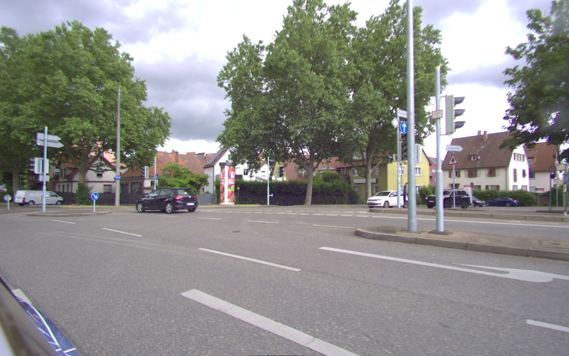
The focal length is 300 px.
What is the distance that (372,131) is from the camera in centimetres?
2889

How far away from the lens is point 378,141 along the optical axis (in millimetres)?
31572

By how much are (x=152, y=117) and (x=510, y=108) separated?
120ft

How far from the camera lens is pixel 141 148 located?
3349 centimetres

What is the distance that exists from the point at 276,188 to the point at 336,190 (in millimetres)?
8047

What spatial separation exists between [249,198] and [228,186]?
1252 centimetres

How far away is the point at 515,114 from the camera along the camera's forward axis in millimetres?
19938

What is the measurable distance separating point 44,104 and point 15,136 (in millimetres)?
3769

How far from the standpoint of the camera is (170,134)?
40487mm

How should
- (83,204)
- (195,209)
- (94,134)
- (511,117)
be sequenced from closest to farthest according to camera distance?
(195,209) → (511,117) → (94,134) → (83,204)

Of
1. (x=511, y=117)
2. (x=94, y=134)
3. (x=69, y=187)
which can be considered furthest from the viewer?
(x=69, y=187)

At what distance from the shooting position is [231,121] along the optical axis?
103ft

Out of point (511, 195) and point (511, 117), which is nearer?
point (511, 117)

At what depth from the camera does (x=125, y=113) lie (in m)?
31.1

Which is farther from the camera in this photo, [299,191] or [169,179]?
[299,191]

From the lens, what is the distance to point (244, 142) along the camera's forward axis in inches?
1119

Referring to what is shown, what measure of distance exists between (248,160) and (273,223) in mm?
19315

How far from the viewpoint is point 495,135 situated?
54.5 m

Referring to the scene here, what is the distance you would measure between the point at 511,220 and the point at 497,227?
2518 mm

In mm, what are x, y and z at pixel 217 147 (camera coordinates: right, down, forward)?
(-6214, -2824, 29498)

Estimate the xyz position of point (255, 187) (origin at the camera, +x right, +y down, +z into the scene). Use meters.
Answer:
(-3.31, 1.28, 39.07)

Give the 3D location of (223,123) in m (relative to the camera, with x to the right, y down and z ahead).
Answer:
(-5.69, -5.23, 29.66)

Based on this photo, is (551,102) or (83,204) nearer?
(551,102)
